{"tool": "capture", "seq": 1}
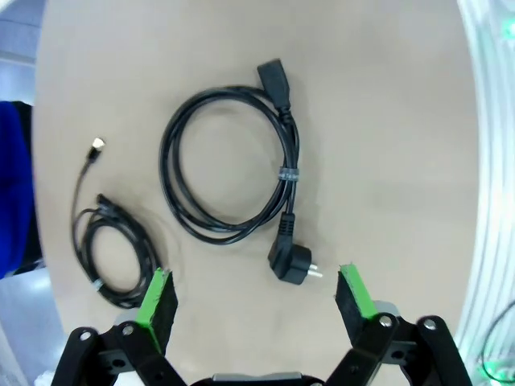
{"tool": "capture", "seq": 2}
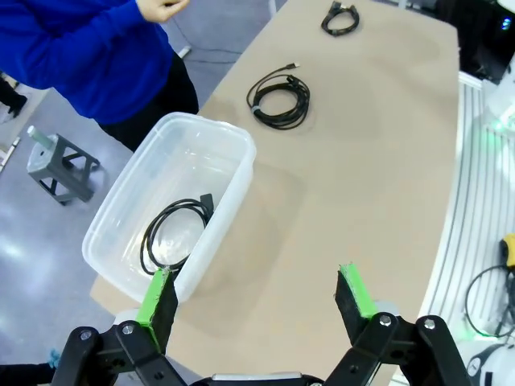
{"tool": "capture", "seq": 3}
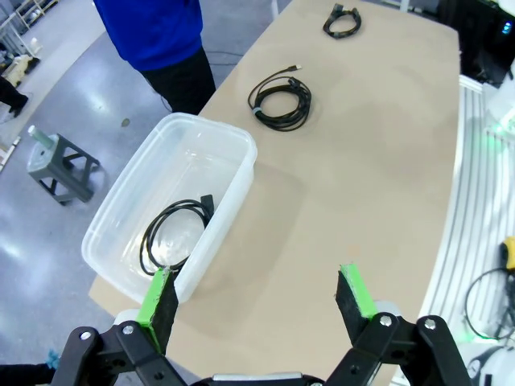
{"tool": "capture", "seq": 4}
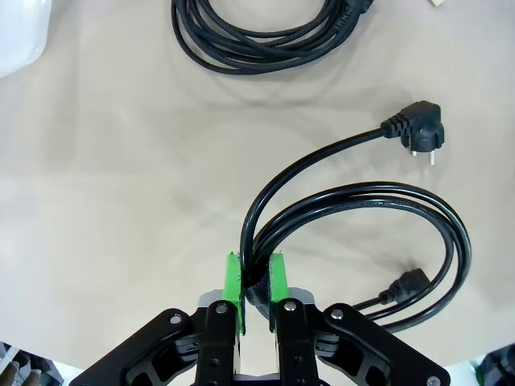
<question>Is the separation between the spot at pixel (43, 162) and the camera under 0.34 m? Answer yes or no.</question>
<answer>yes</answer>
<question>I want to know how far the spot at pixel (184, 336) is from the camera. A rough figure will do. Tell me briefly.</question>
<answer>Depth: 0.09 m.</answer>
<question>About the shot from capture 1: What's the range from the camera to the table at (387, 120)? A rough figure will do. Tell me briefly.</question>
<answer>I'd estimate 0.25 m.</answer>
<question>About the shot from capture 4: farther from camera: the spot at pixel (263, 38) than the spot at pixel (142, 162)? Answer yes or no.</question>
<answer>no</answer>
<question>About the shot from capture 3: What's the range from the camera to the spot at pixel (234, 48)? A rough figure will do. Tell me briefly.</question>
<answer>About 2.16 m.</answer>
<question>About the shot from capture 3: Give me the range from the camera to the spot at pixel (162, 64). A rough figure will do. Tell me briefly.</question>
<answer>It's roughly 0.78 m from the lens.</answer>
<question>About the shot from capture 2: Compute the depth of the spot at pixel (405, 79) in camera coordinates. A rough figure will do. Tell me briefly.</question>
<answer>Approximately 0.64 m.</answer>
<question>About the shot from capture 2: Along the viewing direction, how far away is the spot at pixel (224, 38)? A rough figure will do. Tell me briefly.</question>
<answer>Roughly 2.22 m.</answer>
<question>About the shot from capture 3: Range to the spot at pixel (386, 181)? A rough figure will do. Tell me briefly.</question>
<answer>Around 0.54 m.</answer>
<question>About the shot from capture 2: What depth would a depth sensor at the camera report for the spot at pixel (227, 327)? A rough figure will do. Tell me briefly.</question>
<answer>Approximately 0.47 m.</answer>
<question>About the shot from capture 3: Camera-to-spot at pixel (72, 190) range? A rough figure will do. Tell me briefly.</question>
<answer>The spot at pixel (72, 190) sits about 1.61 m away.</answer>
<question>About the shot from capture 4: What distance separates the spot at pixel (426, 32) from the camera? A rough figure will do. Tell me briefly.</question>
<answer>Estimated at 0.19 m.</answer>
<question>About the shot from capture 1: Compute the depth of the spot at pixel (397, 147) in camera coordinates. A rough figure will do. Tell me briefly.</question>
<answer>About 0.25 m.</answer>
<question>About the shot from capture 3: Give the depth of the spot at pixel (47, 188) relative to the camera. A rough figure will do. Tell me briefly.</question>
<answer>It's about 1.61 m away.</answer>
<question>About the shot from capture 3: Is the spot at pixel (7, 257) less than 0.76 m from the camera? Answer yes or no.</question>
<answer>no</answer>
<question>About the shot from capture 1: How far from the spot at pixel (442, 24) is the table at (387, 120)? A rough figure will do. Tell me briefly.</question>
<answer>Straight line: 0.13 m.</answer>
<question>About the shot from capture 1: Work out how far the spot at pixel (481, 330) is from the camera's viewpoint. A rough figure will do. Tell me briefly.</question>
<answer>The depth is 0.38 m.</answer>
